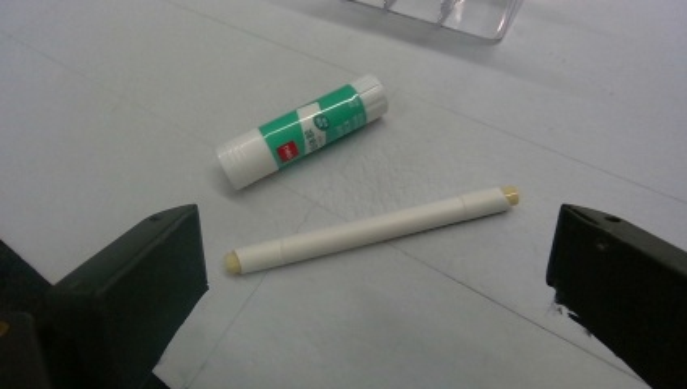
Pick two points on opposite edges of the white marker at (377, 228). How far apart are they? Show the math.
Real size ≈ 14.9 cm
Edges: (226, 265), (519, 195)
Size in pixels = √((519 − 226)² + (265 − 195)²) = 301 px
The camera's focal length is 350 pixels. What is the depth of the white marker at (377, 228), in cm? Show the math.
Distance = focal length × real size / size in pixels = 350 × 14.9 / 301 = 17.3 cm
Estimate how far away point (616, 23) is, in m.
0.24
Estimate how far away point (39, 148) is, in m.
0.23
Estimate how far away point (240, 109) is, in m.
0.23
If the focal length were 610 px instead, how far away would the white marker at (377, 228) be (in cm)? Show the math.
Distance = focal length × real size / size in pixels = 610 × 14.9 / 301 = 30.2 cm
